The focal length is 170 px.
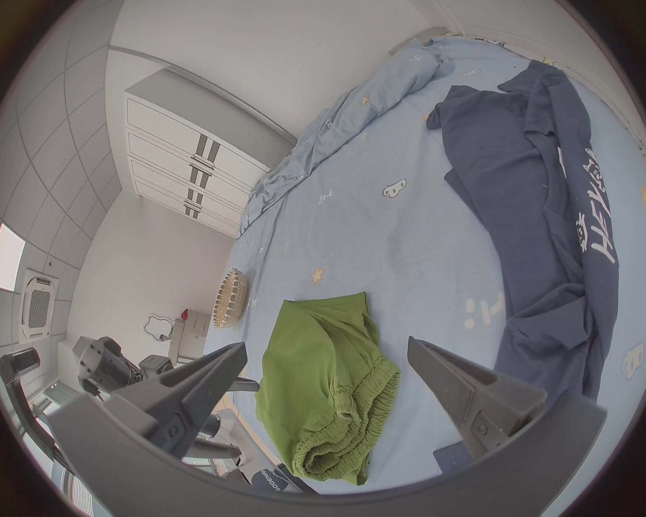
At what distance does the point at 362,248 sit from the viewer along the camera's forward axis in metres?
0.313

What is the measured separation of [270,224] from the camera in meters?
0.788

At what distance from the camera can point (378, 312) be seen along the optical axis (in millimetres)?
242

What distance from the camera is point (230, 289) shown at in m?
0.804

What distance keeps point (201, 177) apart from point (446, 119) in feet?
6.456

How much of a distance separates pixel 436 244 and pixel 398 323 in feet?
0.388

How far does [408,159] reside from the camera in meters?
0.298

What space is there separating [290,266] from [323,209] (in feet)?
0.609

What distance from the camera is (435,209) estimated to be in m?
0.227

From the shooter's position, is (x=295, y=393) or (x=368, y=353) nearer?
(x=368, y=353)

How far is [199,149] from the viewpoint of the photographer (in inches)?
44.67

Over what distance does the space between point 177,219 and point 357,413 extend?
3.379 meters

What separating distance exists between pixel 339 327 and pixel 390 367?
0.319ft

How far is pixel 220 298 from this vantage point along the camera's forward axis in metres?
0.775

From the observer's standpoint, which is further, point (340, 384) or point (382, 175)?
point (382, 175)

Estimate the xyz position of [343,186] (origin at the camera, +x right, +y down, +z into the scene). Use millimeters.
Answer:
(54, -193, 442)

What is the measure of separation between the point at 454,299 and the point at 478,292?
30 millimetres

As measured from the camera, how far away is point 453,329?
0.159m

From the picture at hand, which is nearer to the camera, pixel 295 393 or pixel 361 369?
pixel 361 369

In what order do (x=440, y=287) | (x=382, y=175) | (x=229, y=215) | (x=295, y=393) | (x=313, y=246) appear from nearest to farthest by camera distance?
(x=440, y=287) → (x=295, y=393) → (x=382, y=175) → (x=313, y=246) → (x=229, y=215)

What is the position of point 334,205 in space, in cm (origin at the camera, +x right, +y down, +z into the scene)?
(3.1, -13.8, 43.7)

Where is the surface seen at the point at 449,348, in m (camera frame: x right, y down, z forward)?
(0.140, 0.098, 0.153)

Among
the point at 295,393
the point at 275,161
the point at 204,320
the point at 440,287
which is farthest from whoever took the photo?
the point at 204,320
